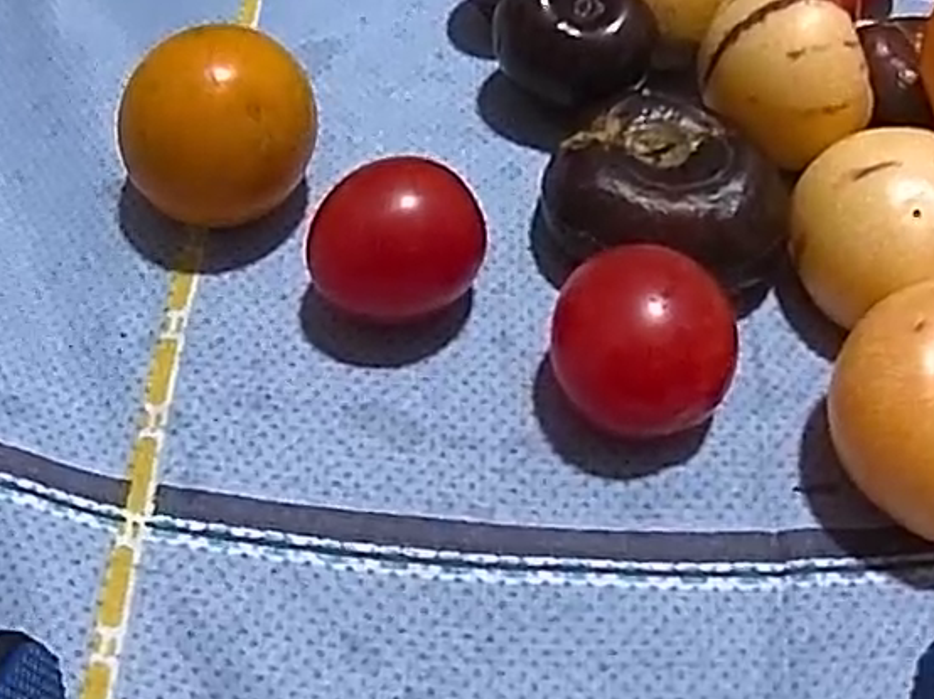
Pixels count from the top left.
Is the 6 cm opening of the gripper too small for the small red tomato at x=646, y=320?
no
Without touching the camera, which way should the small red tomato at x=646, y=320 be moved sideways so that it's centred horizontally in the frame?
left
